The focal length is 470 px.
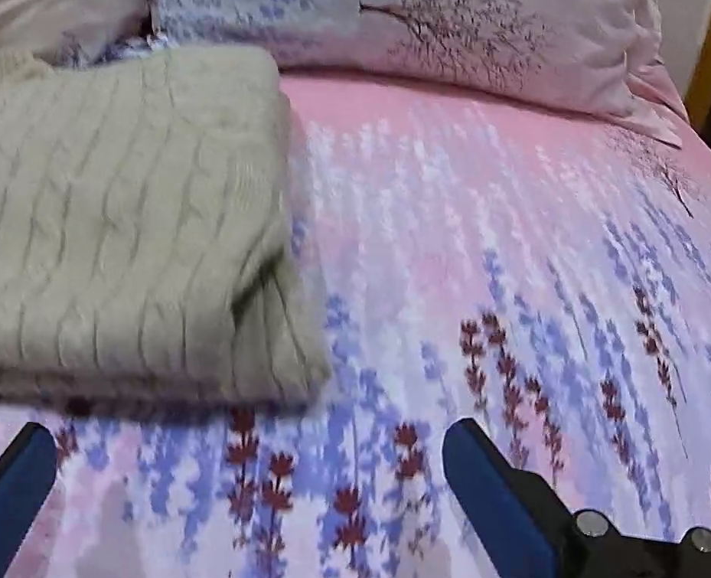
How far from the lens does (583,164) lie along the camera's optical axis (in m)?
0.29

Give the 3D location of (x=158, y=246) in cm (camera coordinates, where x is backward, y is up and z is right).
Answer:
(-13.1, 1.3, -5.8)

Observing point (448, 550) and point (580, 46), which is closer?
point (448, 550)

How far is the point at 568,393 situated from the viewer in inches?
6.65

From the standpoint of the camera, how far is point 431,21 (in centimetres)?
28.1

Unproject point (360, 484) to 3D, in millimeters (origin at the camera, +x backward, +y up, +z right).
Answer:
(-134, -59, 3)

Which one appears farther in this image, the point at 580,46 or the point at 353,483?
the point at 580,46

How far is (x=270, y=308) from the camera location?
14.2cm

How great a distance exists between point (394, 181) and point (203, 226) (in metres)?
0.13

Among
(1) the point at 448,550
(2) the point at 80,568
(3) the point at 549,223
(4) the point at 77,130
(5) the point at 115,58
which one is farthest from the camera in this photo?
(5) the point at 115,58

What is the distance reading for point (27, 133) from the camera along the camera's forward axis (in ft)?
0.49

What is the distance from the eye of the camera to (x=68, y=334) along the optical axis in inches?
4.32

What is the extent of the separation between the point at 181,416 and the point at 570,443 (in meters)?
0.14

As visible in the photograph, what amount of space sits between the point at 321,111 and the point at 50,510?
257 millimetres

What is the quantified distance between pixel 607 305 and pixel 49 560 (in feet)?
0.80

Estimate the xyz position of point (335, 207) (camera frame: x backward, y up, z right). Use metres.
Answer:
(-0.218, 0.038, -0.009)

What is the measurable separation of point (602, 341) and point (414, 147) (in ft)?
0.49

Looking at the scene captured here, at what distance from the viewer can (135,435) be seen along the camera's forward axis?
0.13 m

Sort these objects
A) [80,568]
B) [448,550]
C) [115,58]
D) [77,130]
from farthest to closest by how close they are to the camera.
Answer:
[115,58] > [77,130] > [448,550] > [80,568]

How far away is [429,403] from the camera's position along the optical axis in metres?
0.16

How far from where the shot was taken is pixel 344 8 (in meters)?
0.27

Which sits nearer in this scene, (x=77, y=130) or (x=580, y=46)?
(x=77, y=130)

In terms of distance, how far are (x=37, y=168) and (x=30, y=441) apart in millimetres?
110
